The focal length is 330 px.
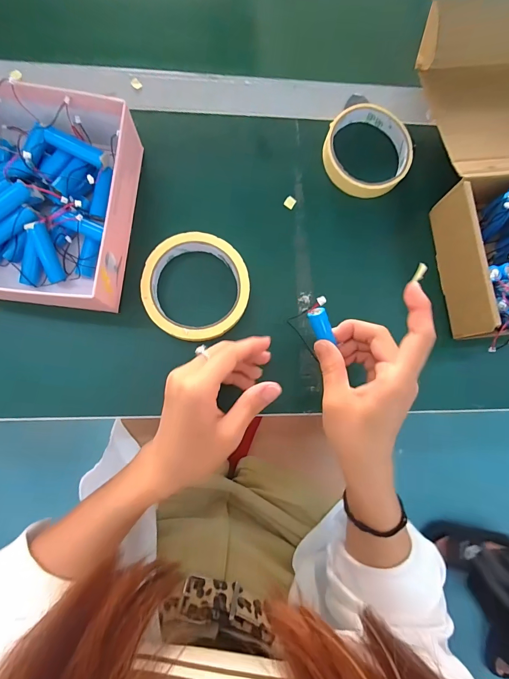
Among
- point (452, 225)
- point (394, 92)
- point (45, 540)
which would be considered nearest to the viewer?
point (45, 540)

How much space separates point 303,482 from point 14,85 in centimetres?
50.3

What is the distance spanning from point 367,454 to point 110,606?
0.609ft

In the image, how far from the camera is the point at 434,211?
32.9 centimetres

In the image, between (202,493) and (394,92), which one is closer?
(394,92)

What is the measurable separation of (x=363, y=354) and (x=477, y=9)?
381 mm

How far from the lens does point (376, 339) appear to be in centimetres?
25.9

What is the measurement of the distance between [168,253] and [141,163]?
95 millimetres

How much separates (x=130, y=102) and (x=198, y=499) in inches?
17.77

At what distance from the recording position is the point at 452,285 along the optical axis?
12.42 inches

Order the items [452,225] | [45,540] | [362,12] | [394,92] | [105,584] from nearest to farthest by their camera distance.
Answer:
[105,584], [45,540], [452,225], [394,92], [362,12]

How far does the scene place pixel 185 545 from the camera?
355mm

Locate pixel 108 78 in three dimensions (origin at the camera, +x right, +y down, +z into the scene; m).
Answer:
(-0.142, -0.254, 0.325)

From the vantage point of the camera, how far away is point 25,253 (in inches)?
11.27

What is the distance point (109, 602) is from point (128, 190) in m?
0.30

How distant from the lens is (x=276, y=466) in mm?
459

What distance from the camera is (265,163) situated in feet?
1.09

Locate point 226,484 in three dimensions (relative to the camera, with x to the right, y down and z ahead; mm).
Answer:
(-37, 190, 439)

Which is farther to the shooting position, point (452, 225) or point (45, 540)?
point (452, 225)

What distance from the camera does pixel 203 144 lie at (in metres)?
0.33

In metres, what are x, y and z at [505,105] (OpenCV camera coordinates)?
(0.237, -0.220, 0.315)

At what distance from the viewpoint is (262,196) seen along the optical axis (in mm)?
330

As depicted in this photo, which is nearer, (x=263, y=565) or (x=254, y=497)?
(x=263, y=565)
